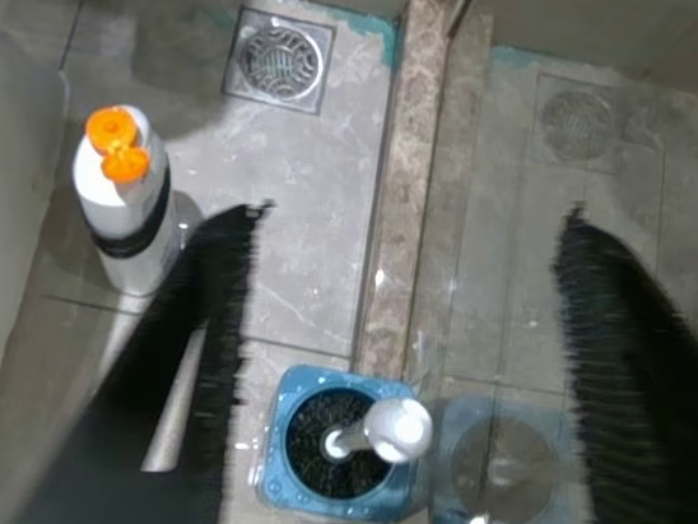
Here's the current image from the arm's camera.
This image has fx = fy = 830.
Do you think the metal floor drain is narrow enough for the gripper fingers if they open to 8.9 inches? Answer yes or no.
yes

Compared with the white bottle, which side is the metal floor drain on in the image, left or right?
right

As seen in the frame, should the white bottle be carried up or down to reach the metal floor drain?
up

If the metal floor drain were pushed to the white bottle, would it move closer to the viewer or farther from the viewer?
closer

